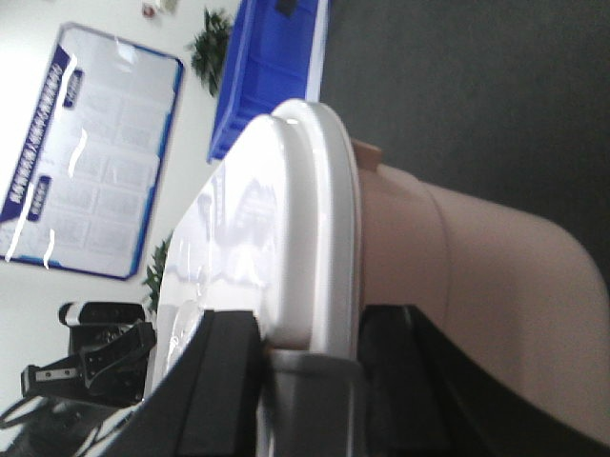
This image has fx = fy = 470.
Judge whether the grey clasp at x=315, y=401 lies more than 20cm away from the camera. Write 1 for yes and 0 for no.
0
Judge whether the white bin at x=457, y=277 lies more than 6cm away from the camera. Write 1 for yes and 0 for no.
1
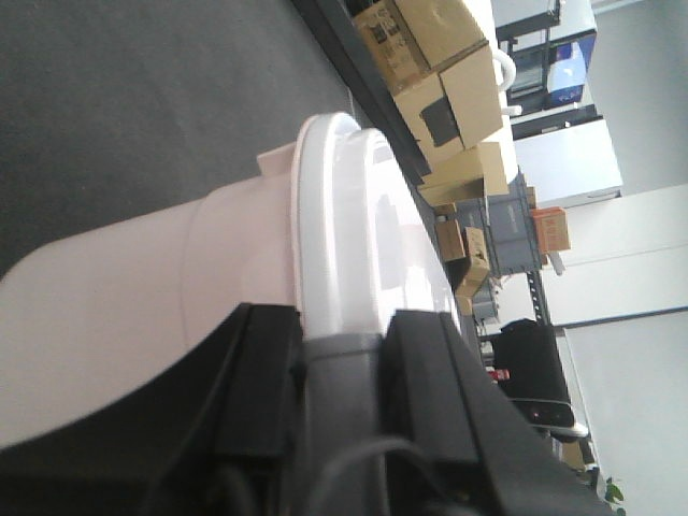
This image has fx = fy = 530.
Judge whether the grey handle at x=342, y=376 lies more than 4.5cm away from the camera. Write 1 for yes and 0 for no.
1
Judge whether the spot at x=435, y=148 lies more than 80cm away from the camera. Write 1 for yes and 0 for no.
1
